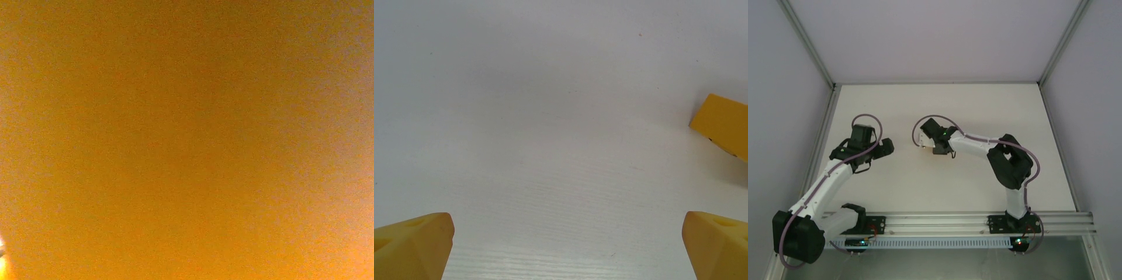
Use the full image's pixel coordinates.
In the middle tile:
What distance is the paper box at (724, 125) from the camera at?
about 21.4 cm

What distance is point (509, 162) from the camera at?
about 20.2 cm

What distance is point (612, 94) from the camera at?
about 23.4 cm

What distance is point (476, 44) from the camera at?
about 20.4 cm

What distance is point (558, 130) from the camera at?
about 21.6 cm

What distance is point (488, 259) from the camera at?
about 19.1 cm

